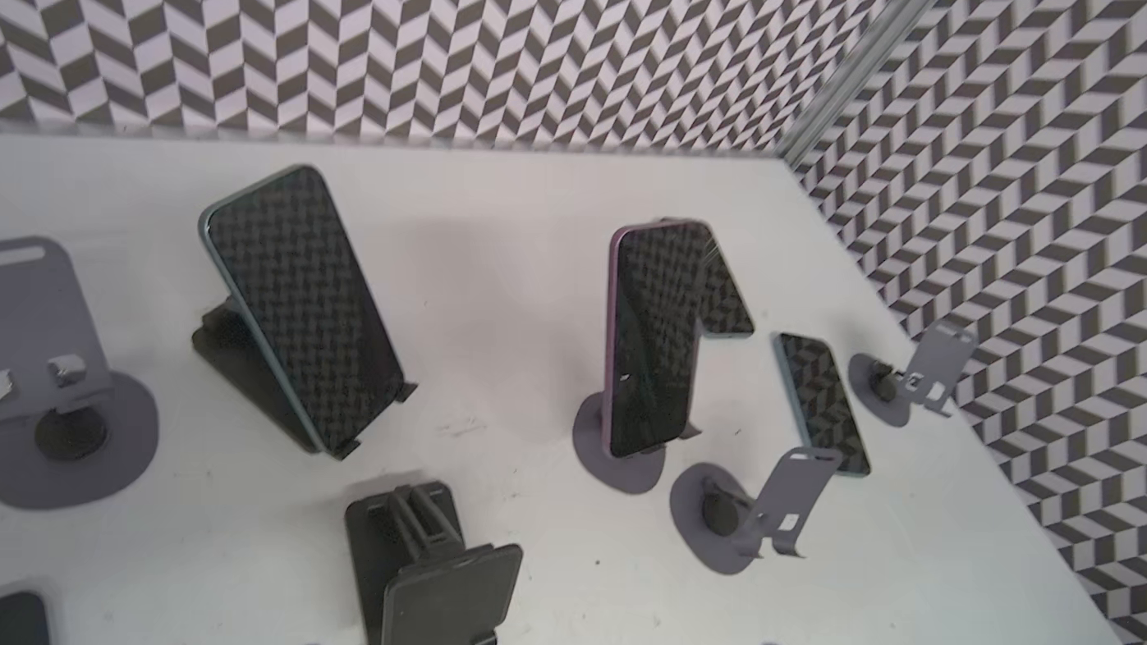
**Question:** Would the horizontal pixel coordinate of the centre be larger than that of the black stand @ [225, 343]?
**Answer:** Yes.

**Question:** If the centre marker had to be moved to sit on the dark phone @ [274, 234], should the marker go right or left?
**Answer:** Left.

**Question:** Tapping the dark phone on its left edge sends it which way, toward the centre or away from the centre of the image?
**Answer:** Toward the centre.

